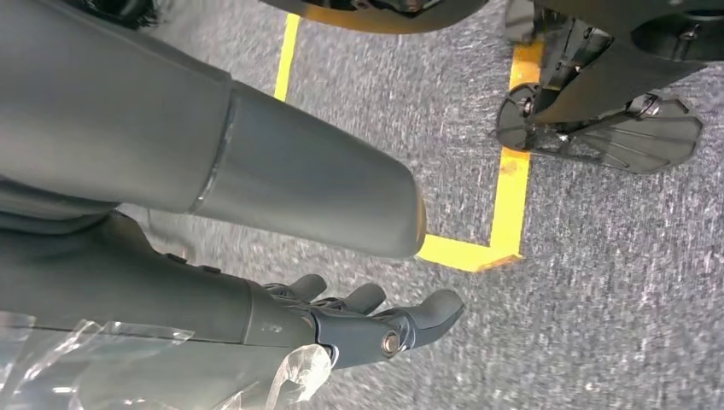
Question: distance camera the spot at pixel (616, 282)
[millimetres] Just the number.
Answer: 188

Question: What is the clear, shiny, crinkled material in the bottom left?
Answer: It looks like clear plastic wrap or film.

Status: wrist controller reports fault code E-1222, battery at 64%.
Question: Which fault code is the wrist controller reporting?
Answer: E-1222

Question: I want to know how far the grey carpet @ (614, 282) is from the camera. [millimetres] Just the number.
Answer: 188

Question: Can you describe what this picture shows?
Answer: Dark grey robot parts, including a hand with jointed fingers, are seen above a speckled grey floor marked with yellow lines.

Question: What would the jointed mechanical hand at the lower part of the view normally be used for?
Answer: It is normally used for gripping and handling objects.

